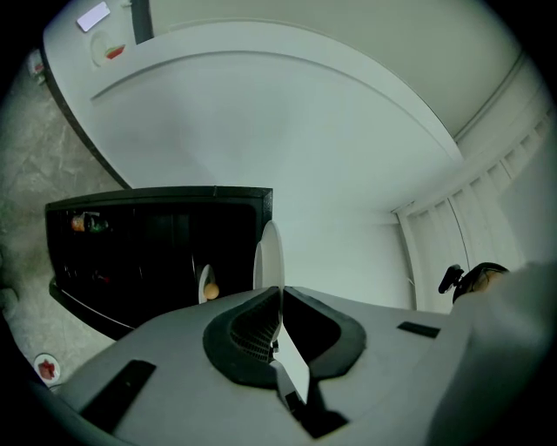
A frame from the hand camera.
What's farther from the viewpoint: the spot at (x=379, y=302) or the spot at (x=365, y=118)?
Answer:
The spot at (x=379, y=302)
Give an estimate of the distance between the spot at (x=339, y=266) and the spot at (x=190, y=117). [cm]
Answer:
138.5cm
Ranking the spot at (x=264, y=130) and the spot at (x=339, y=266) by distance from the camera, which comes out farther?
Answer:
The spot at (x=339, y=266)
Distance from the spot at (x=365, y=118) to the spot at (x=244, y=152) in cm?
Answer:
60.5cm
